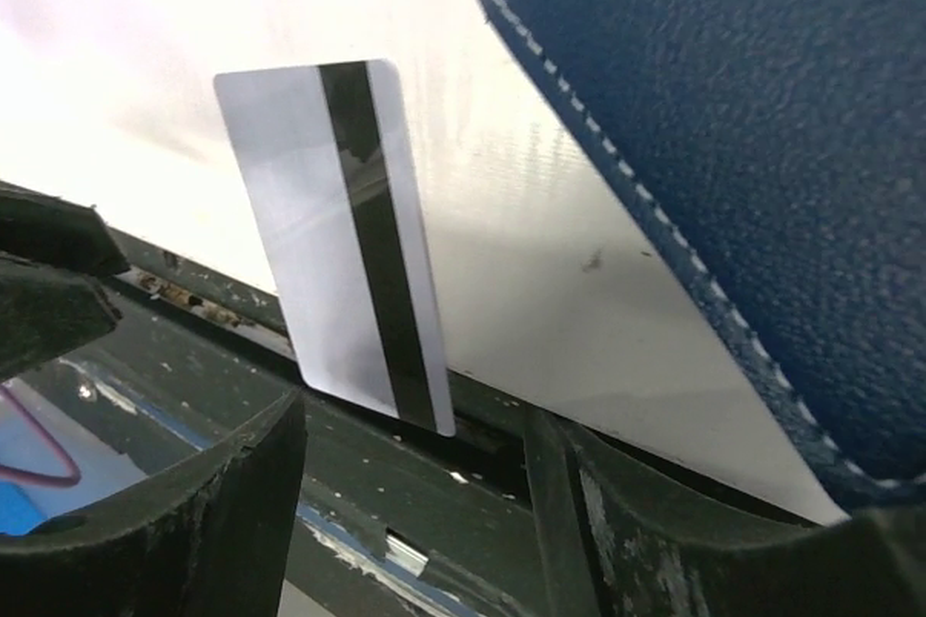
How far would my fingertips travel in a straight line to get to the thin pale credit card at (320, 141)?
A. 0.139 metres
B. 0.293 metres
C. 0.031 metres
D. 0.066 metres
D
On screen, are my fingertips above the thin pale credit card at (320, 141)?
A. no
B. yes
A
